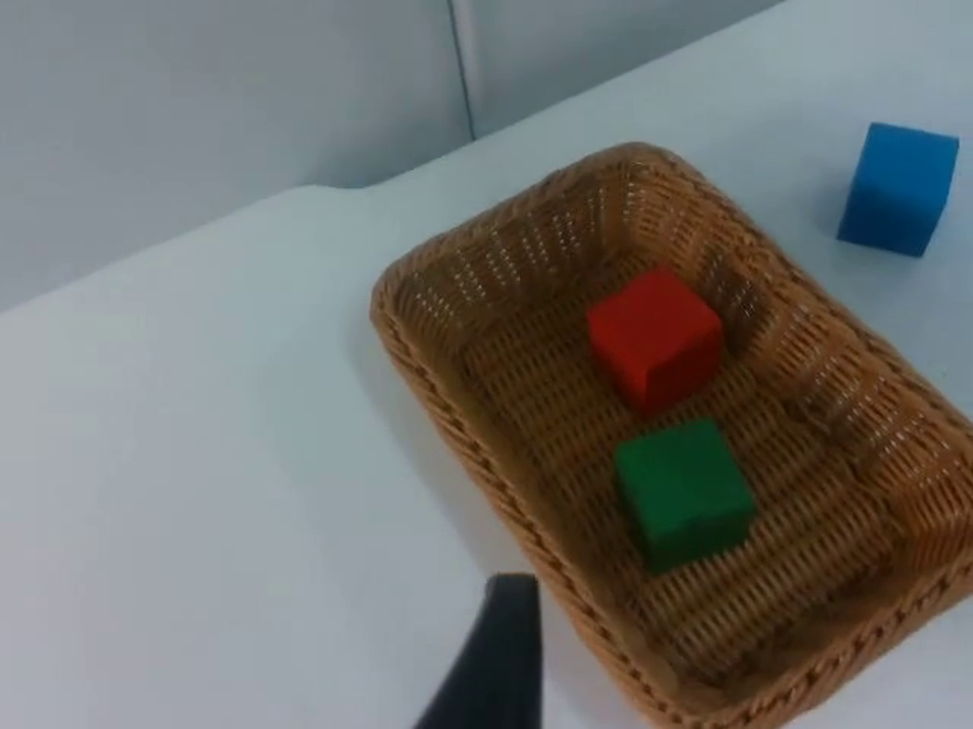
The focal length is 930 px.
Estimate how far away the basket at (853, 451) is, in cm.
46.5
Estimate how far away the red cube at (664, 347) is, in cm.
50.7
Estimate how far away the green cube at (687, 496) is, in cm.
45.5
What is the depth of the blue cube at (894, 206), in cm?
50.3
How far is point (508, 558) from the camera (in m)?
0.47
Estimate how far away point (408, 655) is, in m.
0.45
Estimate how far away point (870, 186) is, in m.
0.51
